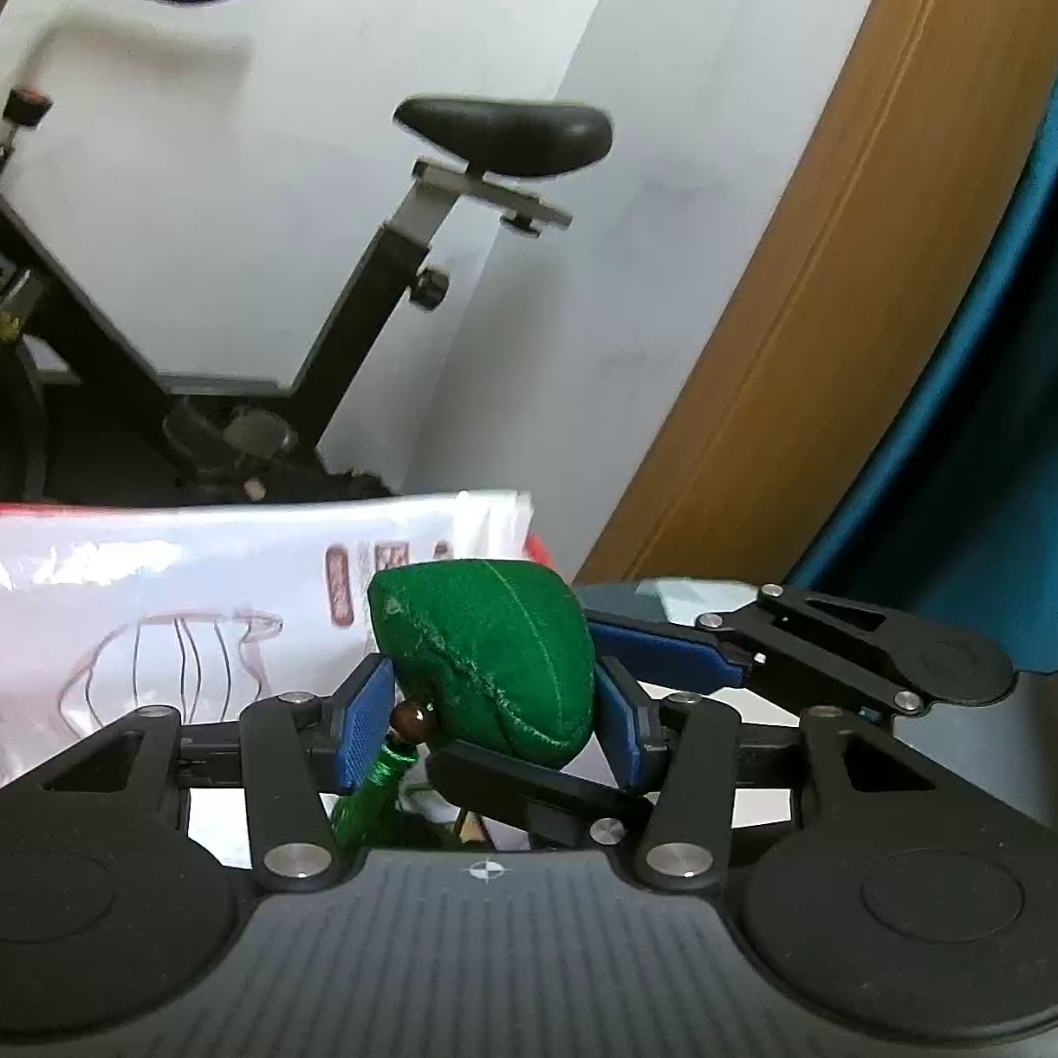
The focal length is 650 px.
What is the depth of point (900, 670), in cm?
14.4
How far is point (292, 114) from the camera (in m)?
0.78
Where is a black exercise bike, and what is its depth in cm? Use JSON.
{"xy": [68, 321], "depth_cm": 59.4}
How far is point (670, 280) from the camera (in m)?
0.67
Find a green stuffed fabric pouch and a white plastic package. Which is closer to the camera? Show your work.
Green stuffed fabric pouch: pixel (488, 656), depth ≈ 14.0 cm
White plastic package: pixel (155, 590), depth ≈ 20.1 cm
Depths: 14.0 < 20.1
Answer: green stuffed fabric pouch
